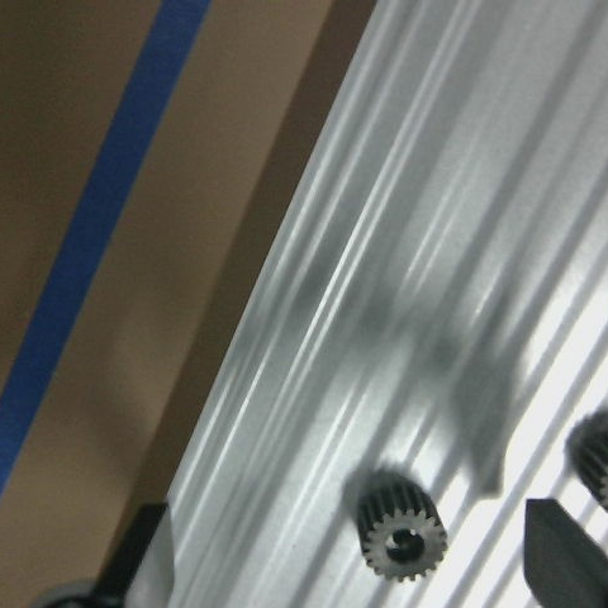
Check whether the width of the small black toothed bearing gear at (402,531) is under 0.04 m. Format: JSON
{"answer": true}
